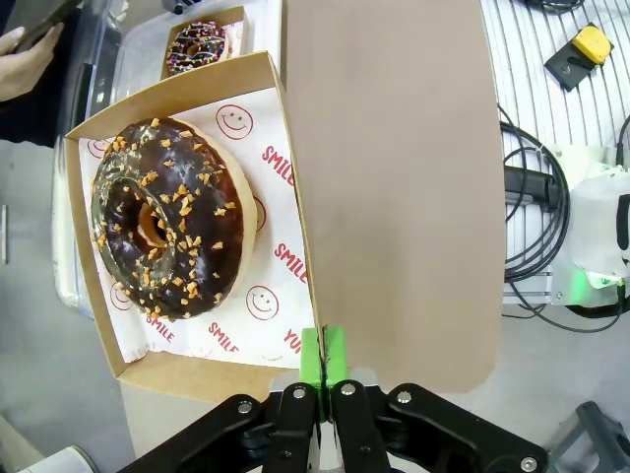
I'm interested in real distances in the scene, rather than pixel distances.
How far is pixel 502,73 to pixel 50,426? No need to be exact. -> Around 351 centimetres.
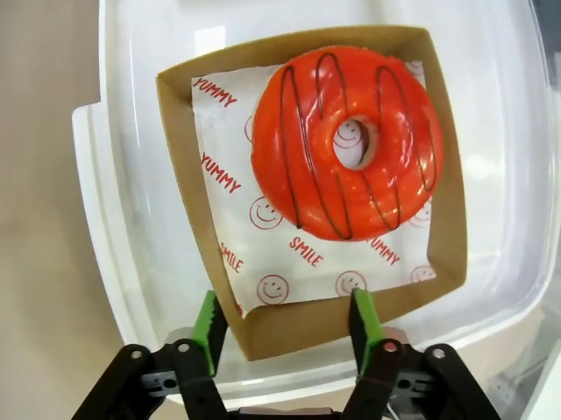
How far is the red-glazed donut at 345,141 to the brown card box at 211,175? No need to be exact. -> Around 7 centimetres.
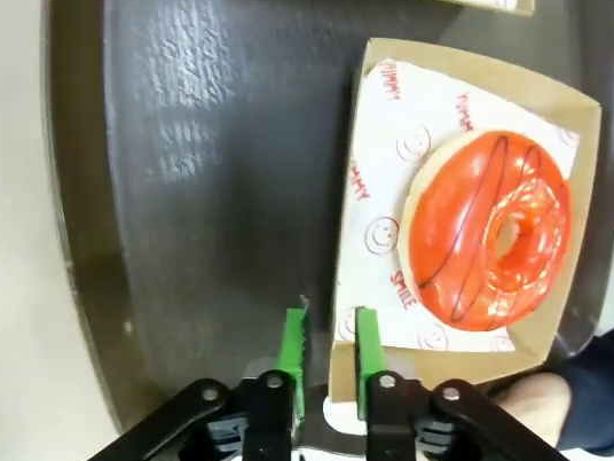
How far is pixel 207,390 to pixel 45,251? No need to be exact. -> Around 33 centimetres.
